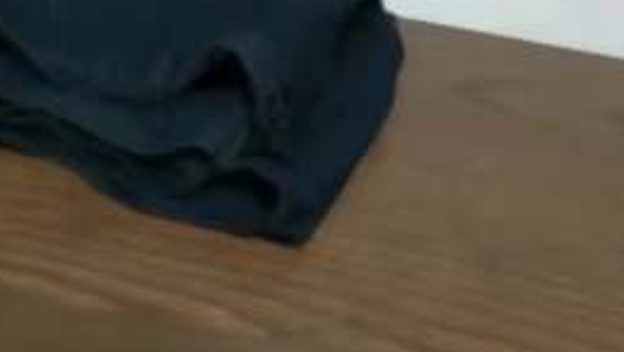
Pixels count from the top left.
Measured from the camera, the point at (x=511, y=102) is 524 millimetres away.
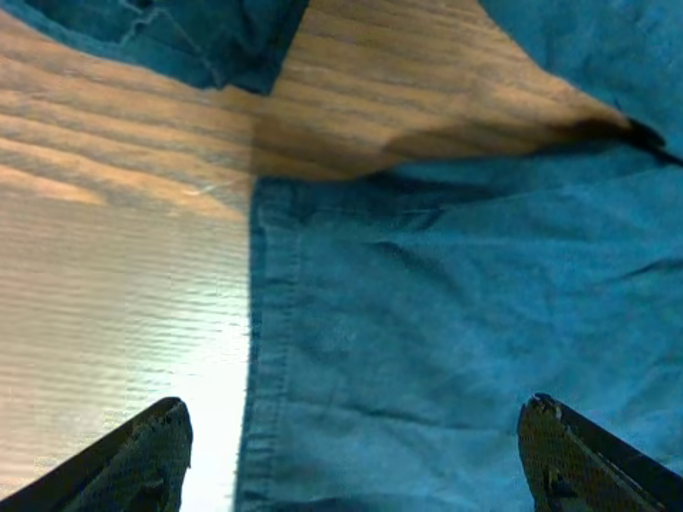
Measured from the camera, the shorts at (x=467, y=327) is 226 millimetres away.
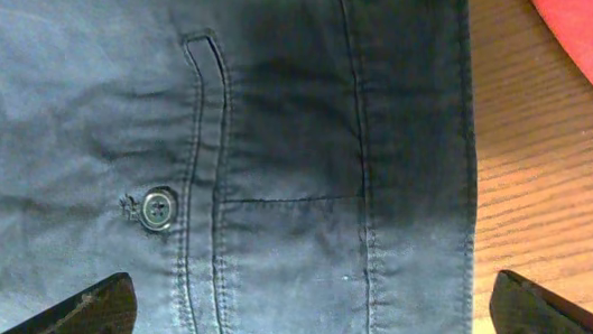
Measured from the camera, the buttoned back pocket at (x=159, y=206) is 185 millimetres away.
